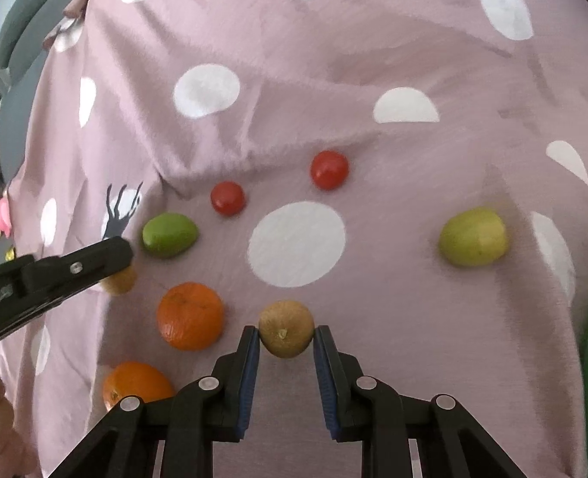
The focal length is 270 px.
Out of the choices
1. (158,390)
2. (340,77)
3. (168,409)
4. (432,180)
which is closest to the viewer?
(168,409)

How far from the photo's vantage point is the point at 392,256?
162 millimetres

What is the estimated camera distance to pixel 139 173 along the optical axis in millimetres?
237

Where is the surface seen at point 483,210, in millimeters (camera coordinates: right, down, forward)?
(111, -20, 127)

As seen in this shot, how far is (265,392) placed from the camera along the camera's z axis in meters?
0.129

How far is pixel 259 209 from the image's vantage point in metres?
0.212

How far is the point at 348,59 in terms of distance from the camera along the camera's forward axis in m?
0.210

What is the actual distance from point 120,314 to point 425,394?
0.657ft

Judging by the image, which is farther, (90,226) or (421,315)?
(90,226)

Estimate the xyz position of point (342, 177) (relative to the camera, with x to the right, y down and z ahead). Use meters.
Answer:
(0.037, -0.047, 0.195)

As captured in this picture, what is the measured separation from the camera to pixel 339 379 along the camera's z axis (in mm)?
77

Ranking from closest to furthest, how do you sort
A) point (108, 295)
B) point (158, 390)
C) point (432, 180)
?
point (158, 390)
point (108, 295)
point (432, 180)

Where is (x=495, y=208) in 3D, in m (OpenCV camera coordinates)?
(0.133, -0.024, 0.138)

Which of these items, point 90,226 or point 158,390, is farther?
point 90,226

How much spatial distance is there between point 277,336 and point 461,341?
0.338 feet

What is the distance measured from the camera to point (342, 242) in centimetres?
17.7

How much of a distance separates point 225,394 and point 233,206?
0.512 feet

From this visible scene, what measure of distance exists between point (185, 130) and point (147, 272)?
0.135 metres

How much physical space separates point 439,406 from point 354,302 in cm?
9.2

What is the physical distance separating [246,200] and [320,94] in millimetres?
132

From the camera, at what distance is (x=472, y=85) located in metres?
0.191

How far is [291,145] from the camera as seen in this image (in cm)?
20.4

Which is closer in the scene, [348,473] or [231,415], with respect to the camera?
[231,415]
